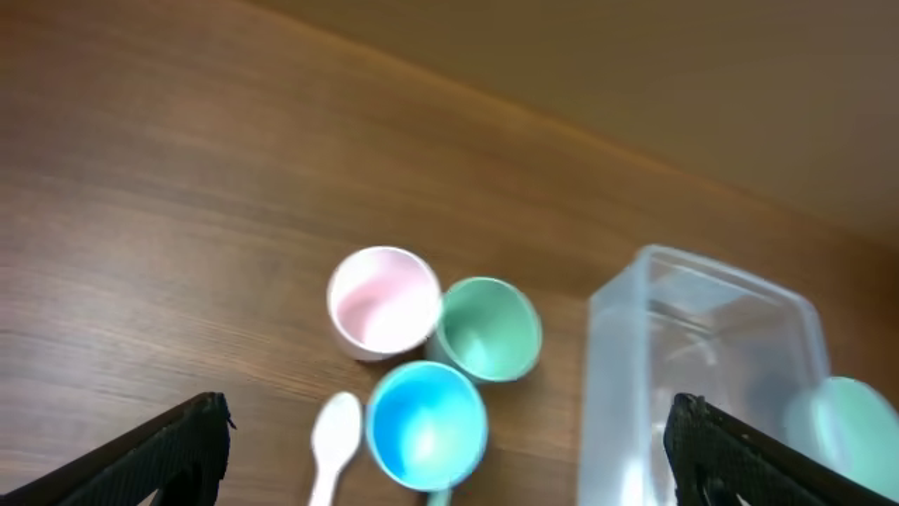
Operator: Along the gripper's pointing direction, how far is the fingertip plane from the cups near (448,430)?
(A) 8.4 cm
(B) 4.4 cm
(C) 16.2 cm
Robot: C
